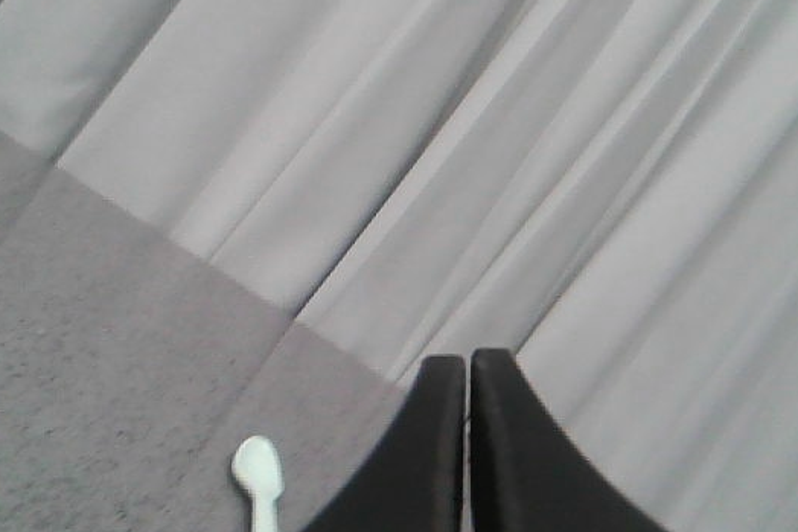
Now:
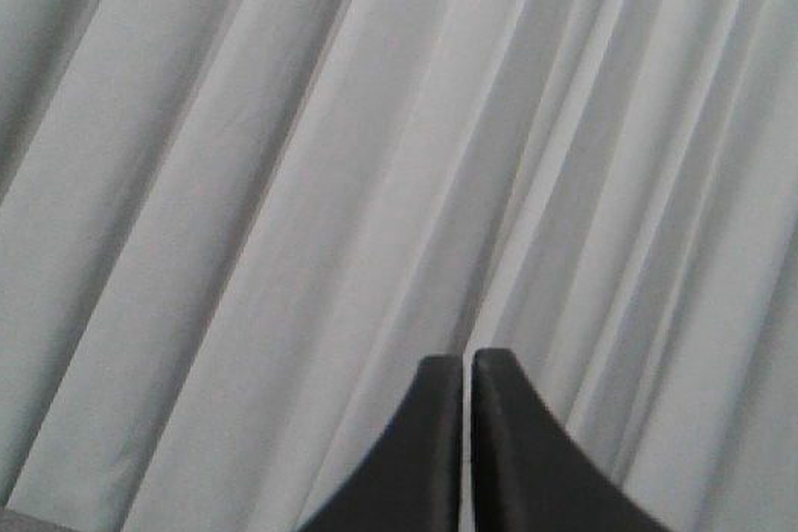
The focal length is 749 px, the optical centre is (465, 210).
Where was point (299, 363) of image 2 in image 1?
[300, 40]
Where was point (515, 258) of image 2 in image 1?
out of view
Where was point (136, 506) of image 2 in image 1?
[86, 132]
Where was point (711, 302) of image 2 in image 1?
[735, 114]
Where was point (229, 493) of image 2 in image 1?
[190, 152]
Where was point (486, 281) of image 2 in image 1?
[524, 15]
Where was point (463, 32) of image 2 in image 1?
out of view
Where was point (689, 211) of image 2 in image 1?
[746, 14]
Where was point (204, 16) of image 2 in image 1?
out of view
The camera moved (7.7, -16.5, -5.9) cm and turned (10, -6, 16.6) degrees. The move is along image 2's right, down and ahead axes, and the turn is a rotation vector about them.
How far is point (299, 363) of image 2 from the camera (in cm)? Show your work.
Same point in image 1: (300, 40)
Lens distortion: small
With the camera's turn undone = (300, 40) rotated by (-10, 6, -16.6) degrees = (361, 215)
Disparity in y = 215 - 363 = -148 px
Pixels from centre = 215 - 210 = 5 px
Depth = (focal length × move down - pixels from centre × move ahead) / disparity = (749 × (-16.5) - 5 × (-5.9)) / (-148) = (-12358.5 - (-29.5)) / (-148) = -12329 / (-148) = 83.3 cm
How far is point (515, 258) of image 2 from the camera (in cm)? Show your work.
Same point in image 1: out of view, so can't triangulate
Depth ≈ 83.2 cm
